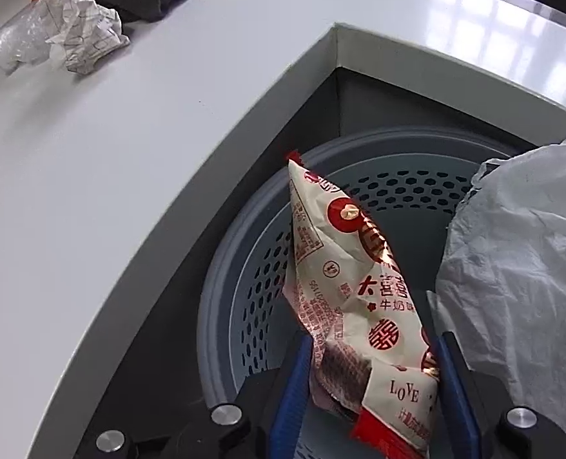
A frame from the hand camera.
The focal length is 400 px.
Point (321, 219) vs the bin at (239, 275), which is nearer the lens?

point (321, 219)

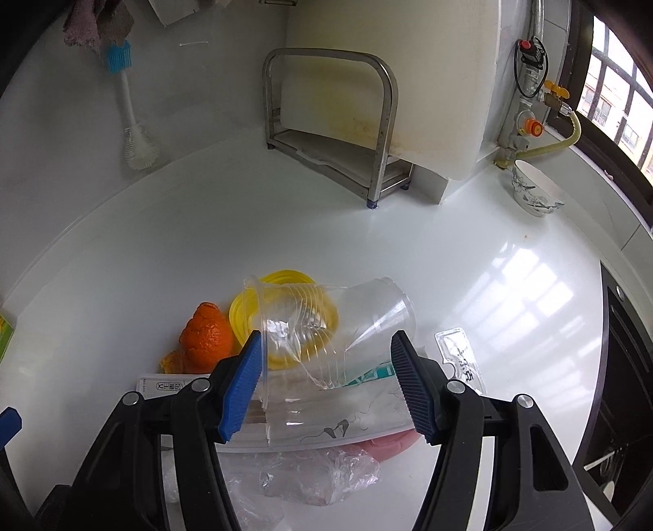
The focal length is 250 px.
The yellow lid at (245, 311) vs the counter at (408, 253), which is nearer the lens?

yellow lid

